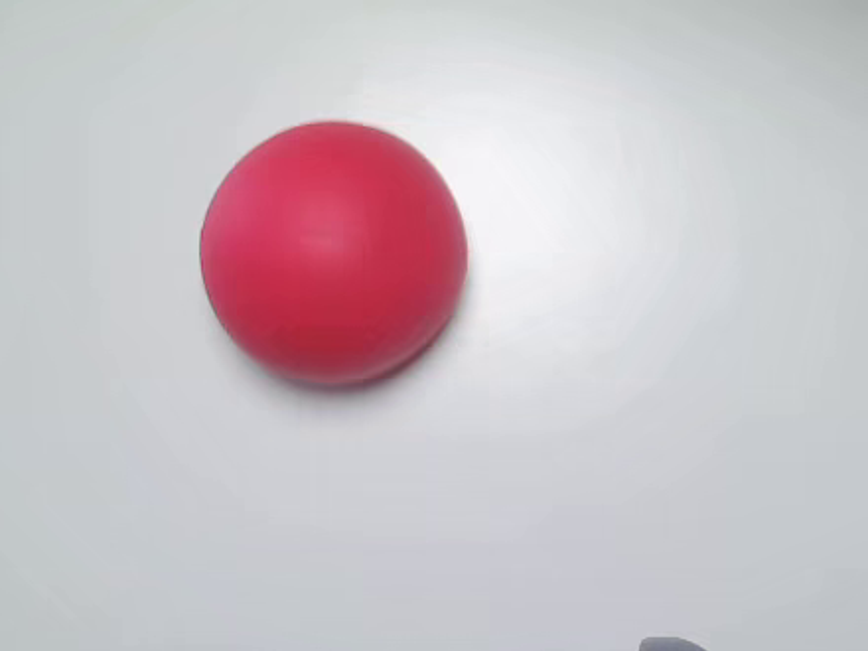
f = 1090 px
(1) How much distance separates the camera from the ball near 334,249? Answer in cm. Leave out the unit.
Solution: 21.0
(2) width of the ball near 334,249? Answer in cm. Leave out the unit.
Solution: 5.7
